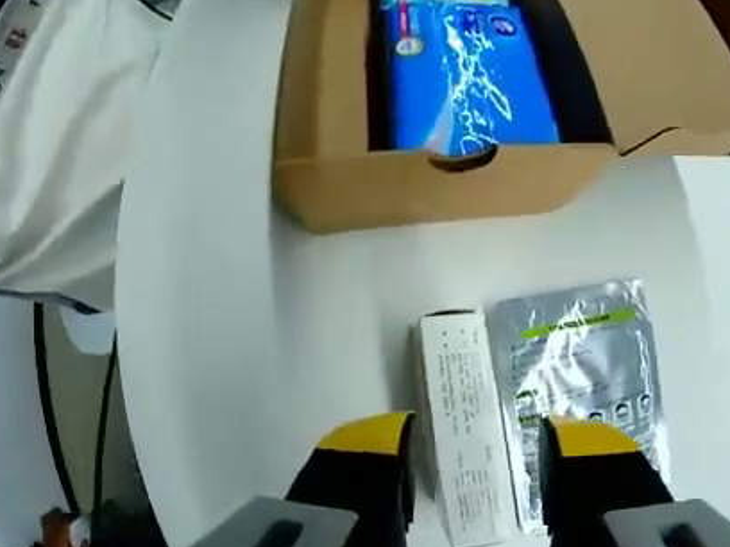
the surface at column 235, row 52 observed depth ... 27.6 centimetres
the surface at column 185, row 199 camera depth ... 25.4 centimetres
the surface at column 525, row 281 depth value ... 22.3 centimetres
depth of the surface at column 602, row 111 ... 14.3 centimetres
depth at the surface at column 237, row 79 ... 27.0 centimetres
3D distance between the surface at column 237, row 79 and the surface at column 147, row 161 ... 9.9 centimetres
